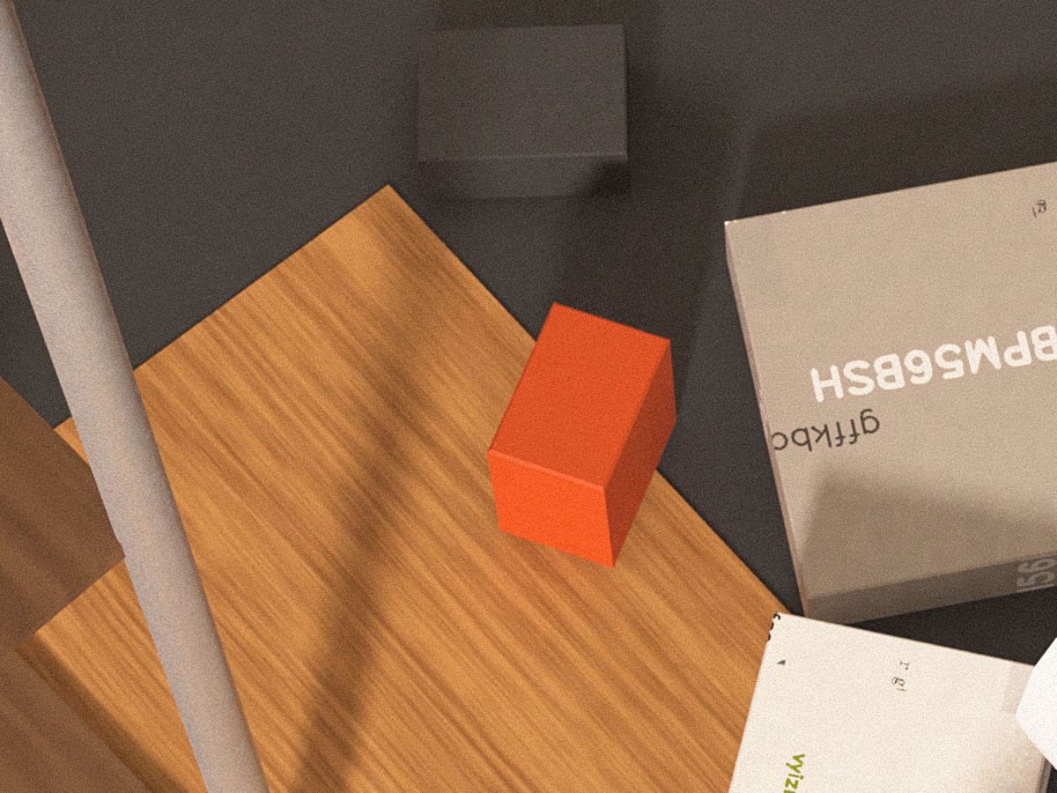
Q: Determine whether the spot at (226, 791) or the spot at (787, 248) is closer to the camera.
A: spot at (226, 791)
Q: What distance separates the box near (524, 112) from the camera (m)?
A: 1.45
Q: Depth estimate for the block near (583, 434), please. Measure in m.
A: 1.35
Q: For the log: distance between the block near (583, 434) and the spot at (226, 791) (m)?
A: 0.20
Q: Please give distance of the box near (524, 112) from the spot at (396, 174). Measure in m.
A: 0.05
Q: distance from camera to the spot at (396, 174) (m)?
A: 1.47
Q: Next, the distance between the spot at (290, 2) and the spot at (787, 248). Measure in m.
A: 0.21
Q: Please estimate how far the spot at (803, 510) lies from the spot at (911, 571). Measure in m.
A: 0.04
